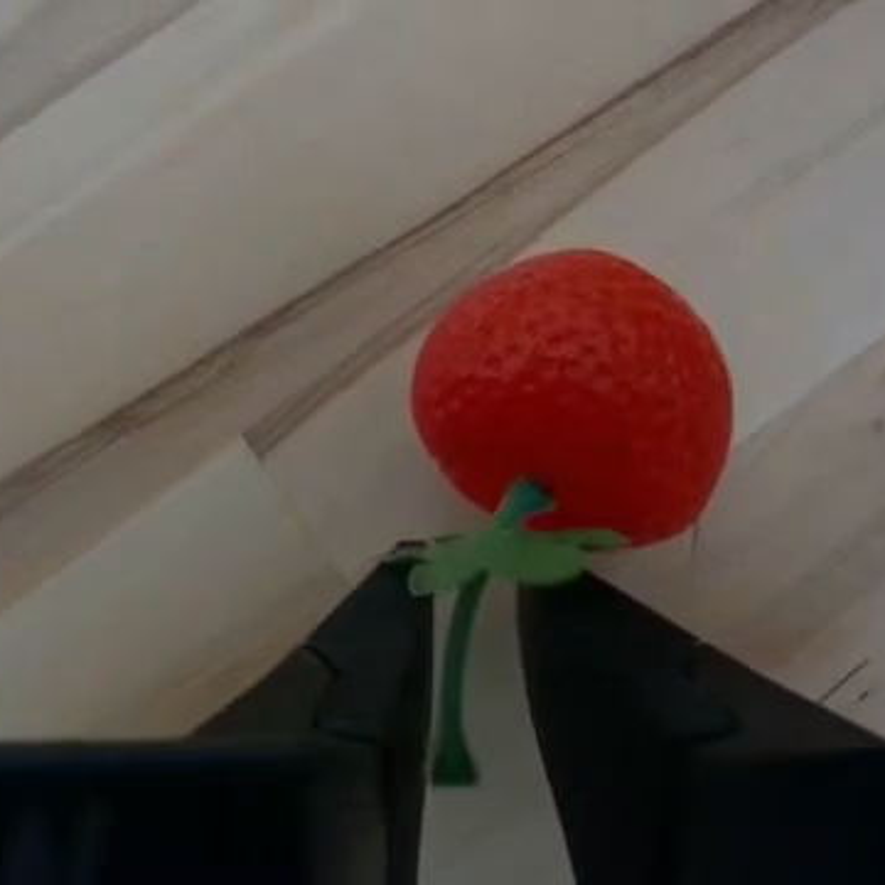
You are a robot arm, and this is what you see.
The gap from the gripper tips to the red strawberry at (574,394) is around 1.3 inches.
